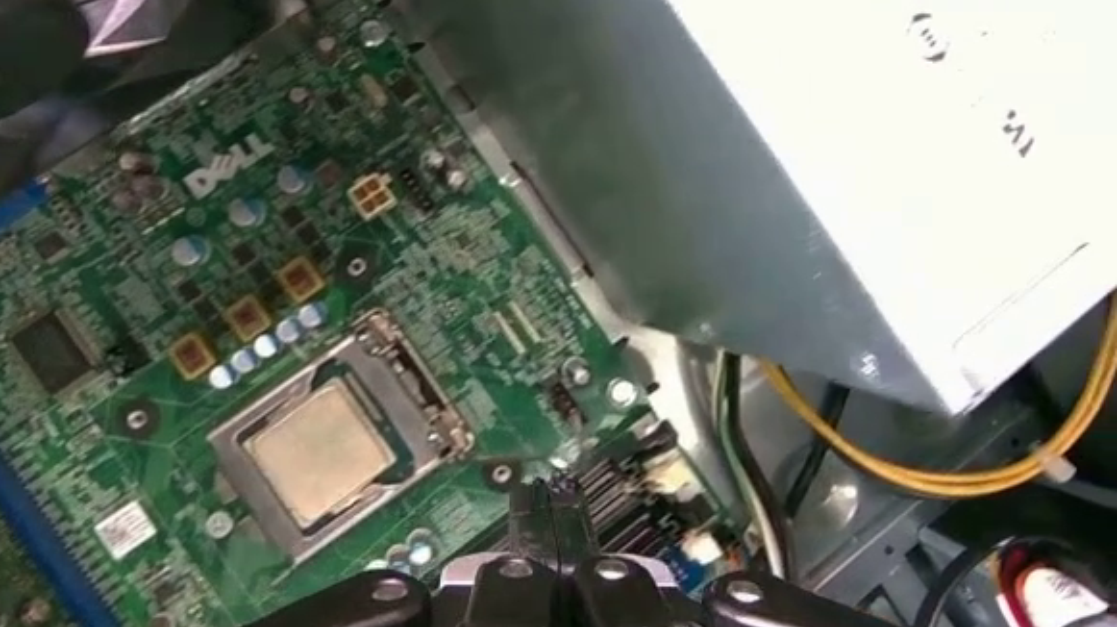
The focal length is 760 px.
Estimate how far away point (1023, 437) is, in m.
0.25
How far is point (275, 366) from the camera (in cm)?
22.2
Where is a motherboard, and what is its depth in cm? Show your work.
Location: (260, 351)
Edge pixels: (6, 521), (513, 195)
Span in pixels = √((513 - 6)² + (521 - 195)²) = 603 px
Actual span ≈ 16.5 cm
Depth = focal length × actual span / span in pixels = 760 × 16.5 / 603 = 20.8 cm
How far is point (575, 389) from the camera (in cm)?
23.2
